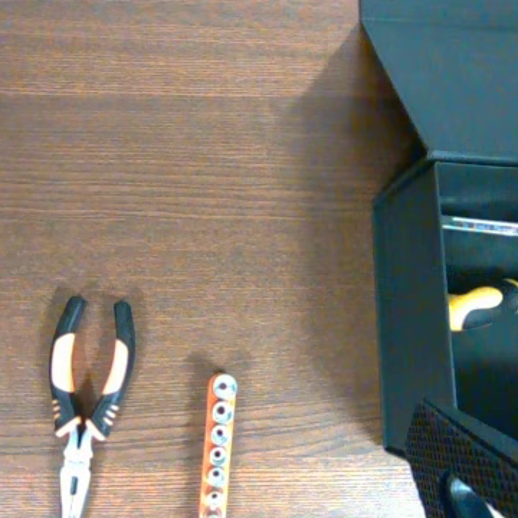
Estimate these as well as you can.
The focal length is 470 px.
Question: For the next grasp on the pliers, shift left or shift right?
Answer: left

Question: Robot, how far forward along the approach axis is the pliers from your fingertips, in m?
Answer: about 0.152 meters

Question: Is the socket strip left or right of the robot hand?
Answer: right

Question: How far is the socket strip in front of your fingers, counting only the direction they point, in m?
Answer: about 0.170 meters

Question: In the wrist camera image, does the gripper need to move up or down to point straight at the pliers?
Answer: down

